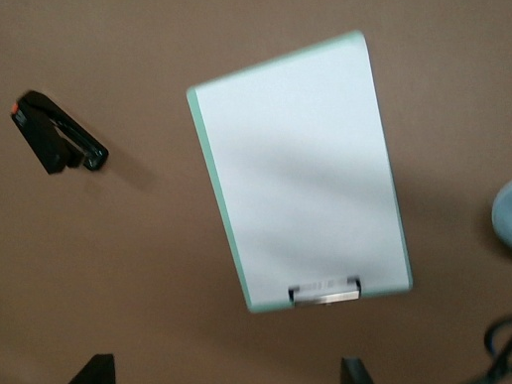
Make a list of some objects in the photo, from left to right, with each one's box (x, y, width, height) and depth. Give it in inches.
- black stapler: [11, 90, 97, 85]; 18.7 in
- green clipboard: [188, 32, 224, 280]; 18.6 in

